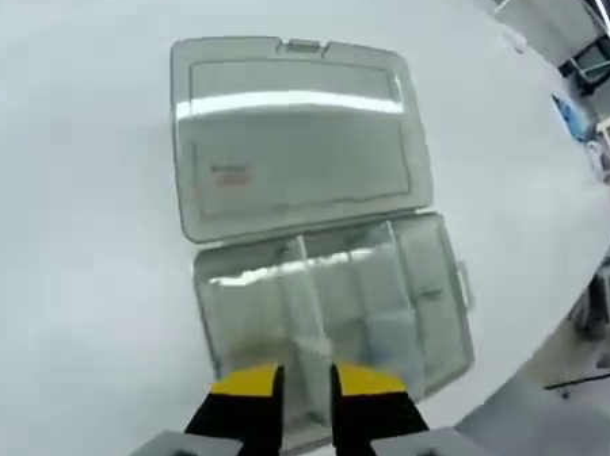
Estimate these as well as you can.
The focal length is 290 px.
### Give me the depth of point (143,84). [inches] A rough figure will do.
Around 8 inches

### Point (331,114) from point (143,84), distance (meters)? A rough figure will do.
Around 0.16 meters

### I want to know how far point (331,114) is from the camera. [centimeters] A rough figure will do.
Around 17 centimeters

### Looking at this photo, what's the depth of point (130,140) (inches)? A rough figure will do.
Around 7 inches

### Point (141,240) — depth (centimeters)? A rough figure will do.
Around 17 centimeters

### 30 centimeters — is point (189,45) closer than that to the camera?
Yes

